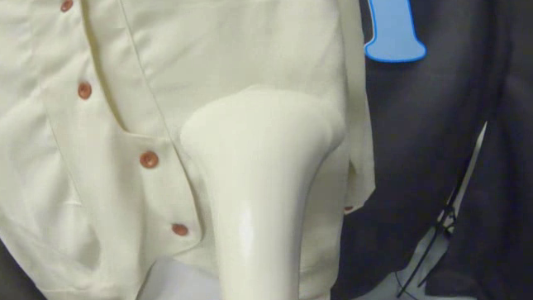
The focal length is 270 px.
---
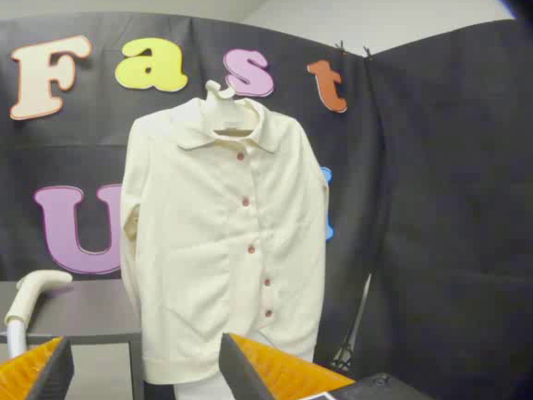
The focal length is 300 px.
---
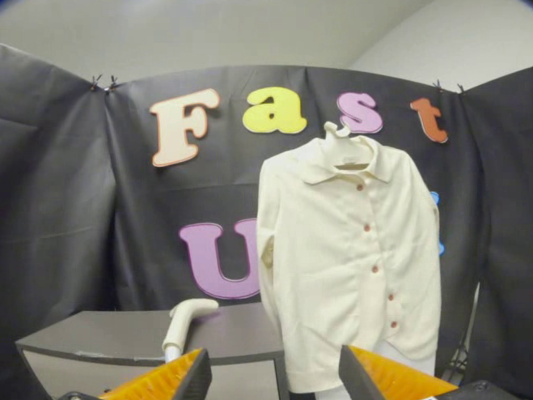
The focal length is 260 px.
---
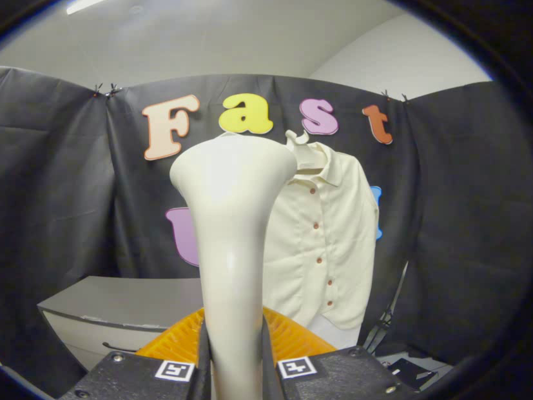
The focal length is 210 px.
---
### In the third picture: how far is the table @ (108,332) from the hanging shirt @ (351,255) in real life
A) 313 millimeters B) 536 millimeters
B)

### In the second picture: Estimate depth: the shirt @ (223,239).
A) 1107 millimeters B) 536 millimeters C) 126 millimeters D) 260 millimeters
B)

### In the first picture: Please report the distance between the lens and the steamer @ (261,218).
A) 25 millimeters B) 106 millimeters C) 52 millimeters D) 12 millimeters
B)

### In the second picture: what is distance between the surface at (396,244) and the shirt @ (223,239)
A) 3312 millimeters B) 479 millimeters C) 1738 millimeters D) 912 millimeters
D)

